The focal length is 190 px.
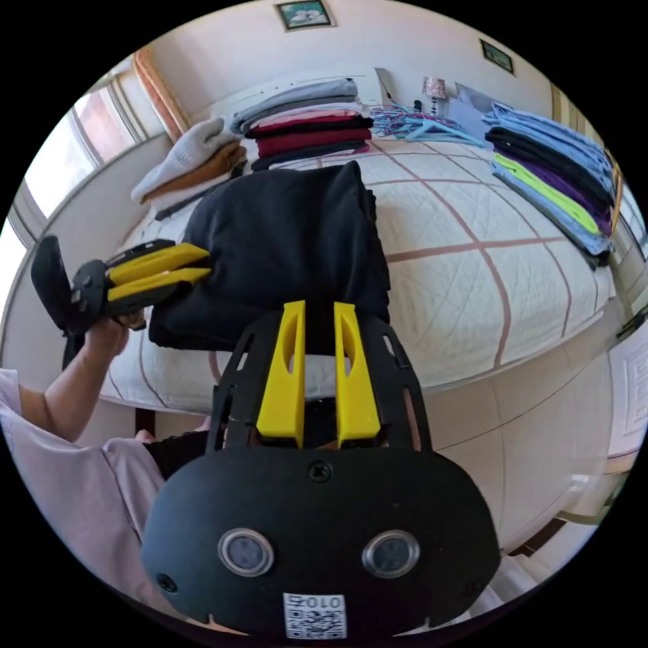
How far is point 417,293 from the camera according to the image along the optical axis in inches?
8.00

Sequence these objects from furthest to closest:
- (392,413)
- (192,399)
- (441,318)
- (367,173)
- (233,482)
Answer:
(367,173) > (192,399) > (441,318) > (392,413) > (233,482)

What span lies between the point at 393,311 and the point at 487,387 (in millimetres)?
870

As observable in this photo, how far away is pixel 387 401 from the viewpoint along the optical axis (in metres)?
0.07

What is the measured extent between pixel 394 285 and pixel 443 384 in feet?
0.54

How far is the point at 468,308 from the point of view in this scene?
190mm

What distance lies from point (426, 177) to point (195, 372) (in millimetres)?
578

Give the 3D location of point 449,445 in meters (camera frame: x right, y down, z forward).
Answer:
(0.539, 0.489, 0.619)

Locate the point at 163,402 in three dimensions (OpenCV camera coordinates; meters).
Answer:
(-0.329, 0.145, 0.285)

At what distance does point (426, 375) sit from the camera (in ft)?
0.75

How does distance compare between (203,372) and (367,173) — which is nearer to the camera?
(203,372)

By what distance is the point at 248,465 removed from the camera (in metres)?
0.04

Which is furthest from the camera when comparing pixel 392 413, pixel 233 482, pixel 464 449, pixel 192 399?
pixel 464 449

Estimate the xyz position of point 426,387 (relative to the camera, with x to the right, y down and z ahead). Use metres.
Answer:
(0.148, 0.080, 0.242)

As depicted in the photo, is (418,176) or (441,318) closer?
(441,318)

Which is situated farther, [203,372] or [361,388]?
[203,372]

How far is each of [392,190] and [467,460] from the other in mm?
1018

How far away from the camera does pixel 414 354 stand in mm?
207

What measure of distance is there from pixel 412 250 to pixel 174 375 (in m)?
0.41

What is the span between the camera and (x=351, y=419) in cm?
6.4

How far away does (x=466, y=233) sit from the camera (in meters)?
0.22

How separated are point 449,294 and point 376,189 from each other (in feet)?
0.83

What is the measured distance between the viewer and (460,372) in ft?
0.73
